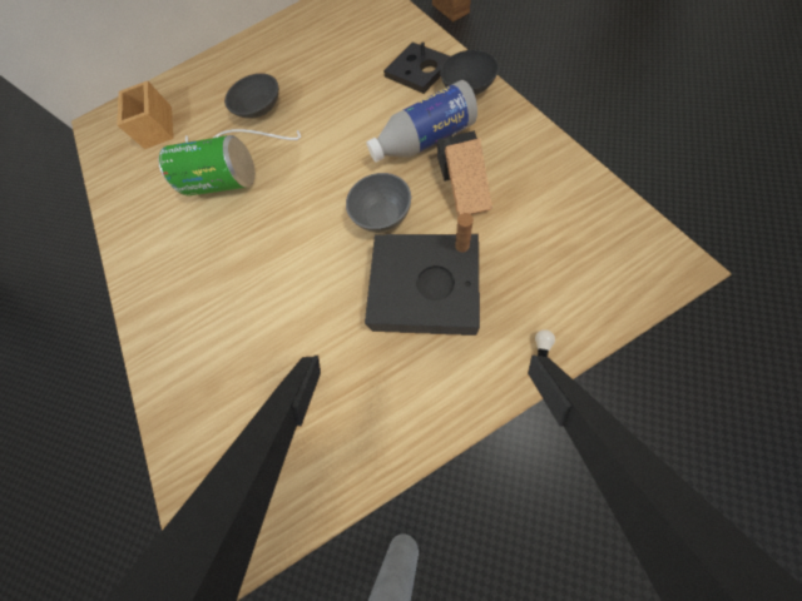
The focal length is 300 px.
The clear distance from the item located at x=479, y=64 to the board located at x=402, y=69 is 1.8 centimeters.
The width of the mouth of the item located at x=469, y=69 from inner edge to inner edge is 8.6 centimeters.
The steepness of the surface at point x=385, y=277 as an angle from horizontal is 0°.
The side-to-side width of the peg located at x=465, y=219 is 1.6 centimeters.
